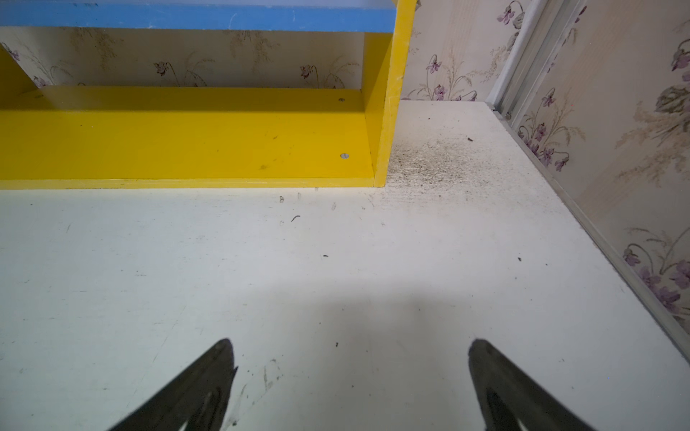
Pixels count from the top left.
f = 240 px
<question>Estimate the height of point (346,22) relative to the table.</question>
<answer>13.6 cm</answer>
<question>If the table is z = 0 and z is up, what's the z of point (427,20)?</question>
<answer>8.7 cm</answer>
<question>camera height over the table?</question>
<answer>17.8 cm</answer>
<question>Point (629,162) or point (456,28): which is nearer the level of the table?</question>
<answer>Point (629,162)</answer>
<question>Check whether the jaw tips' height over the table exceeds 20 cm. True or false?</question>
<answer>False</answer>
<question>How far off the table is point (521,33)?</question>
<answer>7.6 cm</answer>
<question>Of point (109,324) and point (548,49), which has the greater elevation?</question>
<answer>Point (548,49)</answer>
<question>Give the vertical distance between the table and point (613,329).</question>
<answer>0.0 cm</answer>
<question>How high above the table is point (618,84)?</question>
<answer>6.9 cm</answer>
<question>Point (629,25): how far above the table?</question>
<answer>11.4 cm</answer>
